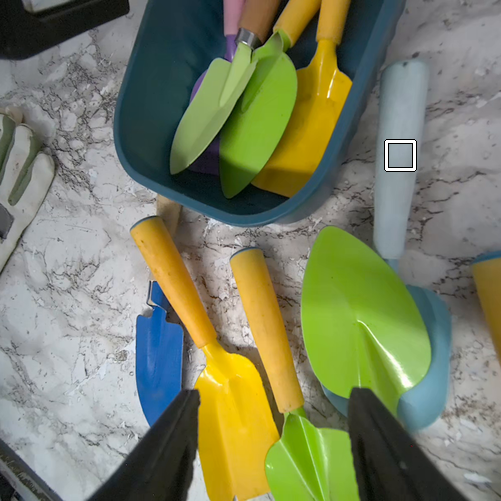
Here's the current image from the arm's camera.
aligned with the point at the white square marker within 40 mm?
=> nope
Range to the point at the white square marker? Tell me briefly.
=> Somewhere near 155 mm.
